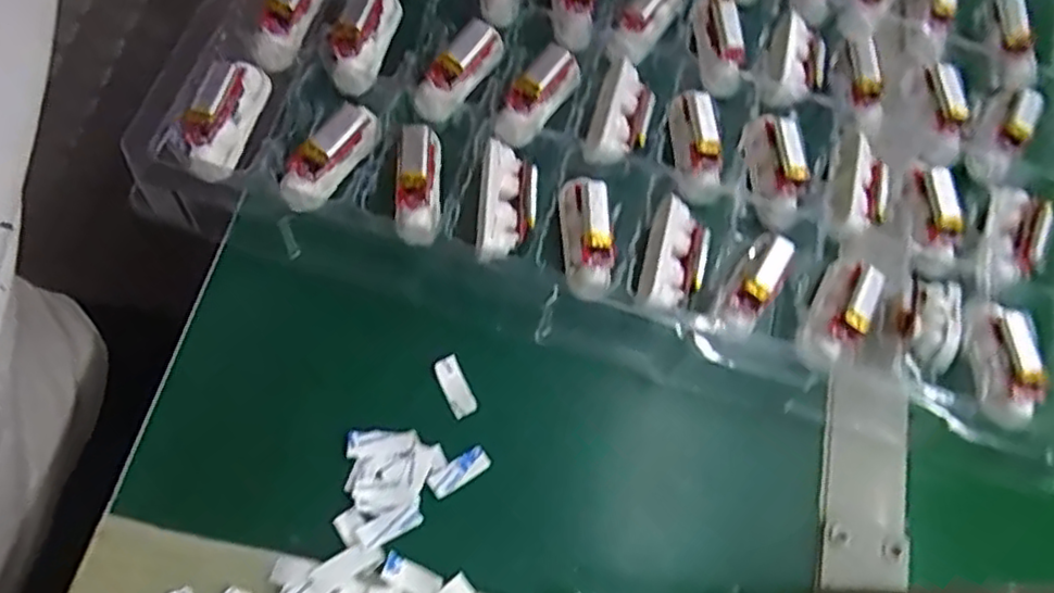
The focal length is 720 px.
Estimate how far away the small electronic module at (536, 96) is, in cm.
36.8
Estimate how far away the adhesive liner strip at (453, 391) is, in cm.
32.7
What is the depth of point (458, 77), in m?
0.36
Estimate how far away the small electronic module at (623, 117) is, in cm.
37.8
